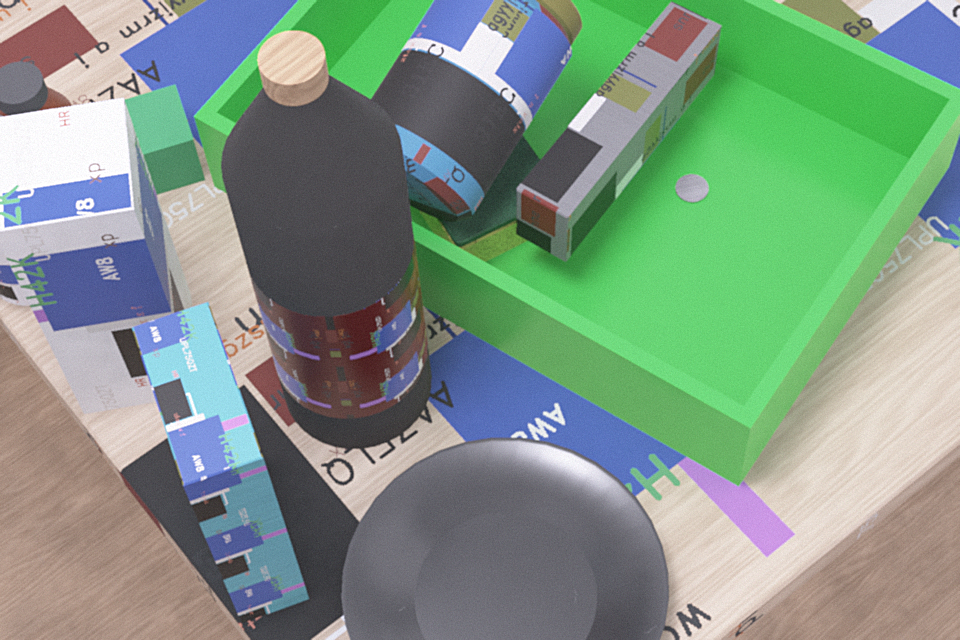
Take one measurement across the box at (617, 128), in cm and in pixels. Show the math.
True span ≈ 17.7 cm
Opposite edges: (529, 240), (705, 18)
Span in pixels = √((705 - 529)² + (240 - 18)²) = 283 px
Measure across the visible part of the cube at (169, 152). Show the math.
True span ≈ 6.3 cm
Opposite edges: (149, 92), (181, 187)
Span in pixels = √((181 - 149)² + (187 - 92)²) = 100 px
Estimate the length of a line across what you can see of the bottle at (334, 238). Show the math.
True span ≈ 8.5 cm
Opposite edges: (243, 250), (412, 228)
Span in pixels = √((412 - 243)² + (250 - 228)²) = 170 px
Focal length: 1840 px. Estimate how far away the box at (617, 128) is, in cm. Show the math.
Depth = focal length × true span / span in pixels = 1840 × 17.7 / 283 = 115.1 cm
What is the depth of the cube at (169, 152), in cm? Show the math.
Depth = focal length × true span / span in pixels = 1840 × 6.3 / 100 = 115.9 cm
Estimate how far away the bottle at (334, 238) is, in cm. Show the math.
Depth = focal length × true span / span in pixels = 1840 × 8.5 / 170 = 92.0 cm
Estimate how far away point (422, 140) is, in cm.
102.7
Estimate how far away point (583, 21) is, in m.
1.214
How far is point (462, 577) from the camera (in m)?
1.024
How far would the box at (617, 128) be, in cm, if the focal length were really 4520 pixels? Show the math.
Depth = focal length × true span / span in pixels = 4520 × 17.7 / 283 = 282.7 cm
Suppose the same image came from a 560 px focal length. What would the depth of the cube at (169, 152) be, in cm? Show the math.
Depth = focal length × true span / span in pixels = 560 × 6.3 / 100 = 35.3 cm
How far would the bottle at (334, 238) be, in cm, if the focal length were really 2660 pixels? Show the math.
Depth = focal length × true span / span in pixels = 2660 × 8.5 / 170 = 133.0 cm
